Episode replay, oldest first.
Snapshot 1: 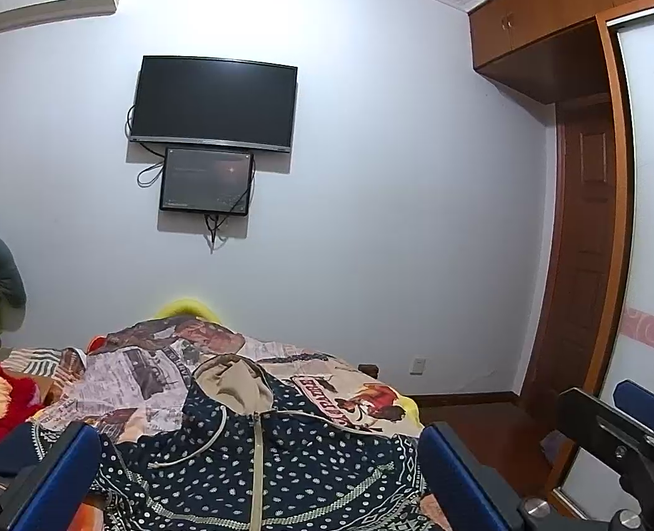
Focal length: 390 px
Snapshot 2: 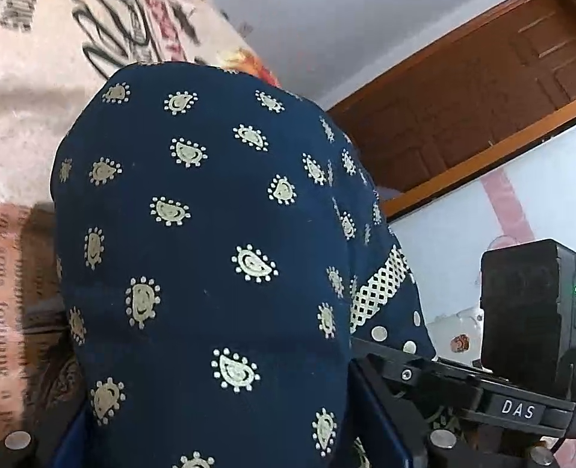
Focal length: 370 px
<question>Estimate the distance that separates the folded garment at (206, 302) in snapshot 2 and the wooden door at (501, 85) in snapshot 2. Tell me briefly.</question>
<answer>My estimate is 214 cm.</answer>
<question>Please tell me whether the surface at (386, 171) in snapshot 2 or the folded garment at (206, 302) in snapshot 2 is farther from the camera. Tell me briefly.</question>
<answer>The more distant is the surface at (386, 171) in snapshot 2.</answer>
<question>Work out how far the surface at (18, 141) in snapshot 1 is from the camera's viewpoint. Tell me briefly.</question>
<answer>The camera is 137 cm from the surface at (18, 141) in snapshot 1.</answer>
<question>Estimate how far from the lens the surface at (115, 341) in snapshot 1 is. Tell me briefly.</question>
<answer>88 cm.</answer>
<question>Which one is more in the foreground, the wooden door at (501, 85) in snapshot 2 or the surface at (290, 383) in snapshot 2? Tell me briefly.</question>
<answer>Pretty sure it's the surface at (290, 383) in snapshot 2.</answer>
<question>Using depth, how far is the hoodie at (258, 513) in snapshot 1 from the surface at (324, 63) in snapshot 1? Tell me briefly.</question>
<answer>It comes to 193 cm.</answer>
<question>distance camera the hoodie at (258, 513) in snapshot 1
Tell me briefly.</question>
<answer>I'd say 42 cm.</answer>
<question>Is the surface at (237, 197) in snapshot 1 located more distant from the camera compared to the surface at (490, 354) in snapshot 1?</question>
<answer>no</answer>
